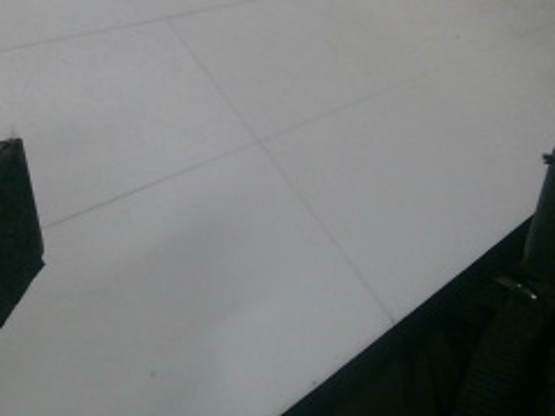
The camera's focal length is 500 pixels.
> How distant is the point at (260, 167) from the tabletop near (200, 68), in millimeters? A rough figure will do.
67 millimetres
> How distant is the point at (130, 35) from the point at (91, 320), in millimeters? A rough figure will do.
154 millimetres
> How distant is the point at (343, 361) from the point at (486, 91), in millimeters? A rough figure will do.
233 millimetres
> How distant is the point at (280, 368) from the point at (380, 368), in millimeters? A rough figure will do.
106 millimetres
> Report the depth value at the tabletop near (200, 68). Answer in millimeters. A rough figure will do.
264 millimetres
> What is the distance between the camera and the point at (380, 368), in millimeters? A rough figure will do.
281 millimetres
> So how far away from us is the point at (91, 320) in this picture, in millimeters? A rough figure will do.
178 millimetres
